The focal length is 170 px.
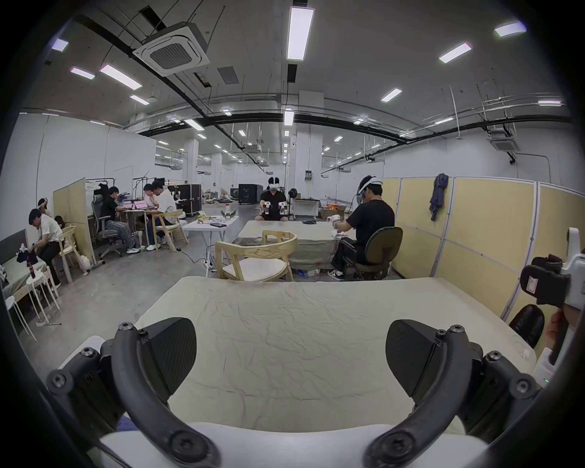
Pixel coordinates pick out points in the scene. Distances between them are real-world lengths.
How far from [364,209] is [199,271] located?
6.890 ft

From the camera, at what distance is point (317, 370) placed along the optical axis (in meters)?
0.462

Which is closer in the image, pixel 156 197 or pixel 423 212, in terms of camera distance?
pixel 423 212

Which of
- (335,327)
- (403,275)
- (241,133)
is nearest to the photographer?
(335,327)

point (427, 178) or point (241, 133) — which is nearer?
point (427, 178)

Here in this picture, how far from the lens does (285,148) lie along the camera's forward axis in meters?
7.424

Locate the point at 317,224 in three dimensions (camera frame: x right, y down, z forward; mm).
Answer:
(420, -175, 2875)

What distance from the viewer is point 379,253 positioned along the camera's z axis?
145.7 cm

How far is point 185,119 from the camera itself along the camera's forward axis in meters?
4.931

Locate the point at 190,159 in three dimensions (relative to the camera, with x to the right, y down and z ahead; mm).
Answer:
(-4801, -3547, 6721)

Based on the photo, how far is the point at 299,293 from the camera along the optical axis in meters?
0.937

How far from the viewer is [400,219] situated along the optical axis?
2220 millimetres

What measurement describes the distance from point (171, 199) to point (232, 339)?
2929 millimetres

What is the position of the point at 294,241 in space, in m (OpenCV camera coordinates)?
(0.011, 0.047, 1.182)

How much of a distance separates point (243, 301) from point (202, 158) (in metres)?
8.841

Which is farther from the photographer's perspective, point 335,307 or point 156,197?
point 156,197

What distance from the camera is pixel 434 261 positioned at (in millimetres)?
1483

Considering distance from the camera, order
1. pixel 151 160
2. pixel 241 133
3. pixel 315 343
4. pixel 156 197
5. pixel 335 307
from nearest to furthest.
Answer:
pixel 315 343 → pixel 335 307 → pixel 156 197 → pixel 151 160 → pixel 241 133

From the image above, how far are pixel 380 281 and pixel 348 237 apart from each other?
0.933m

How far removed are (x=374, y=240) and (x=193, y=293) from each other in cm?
141.8

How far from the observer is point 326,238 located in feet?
6.845

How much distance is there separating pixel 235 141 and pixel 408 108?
26.386ft

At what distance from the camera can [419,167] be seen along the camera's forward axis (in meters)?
6.048
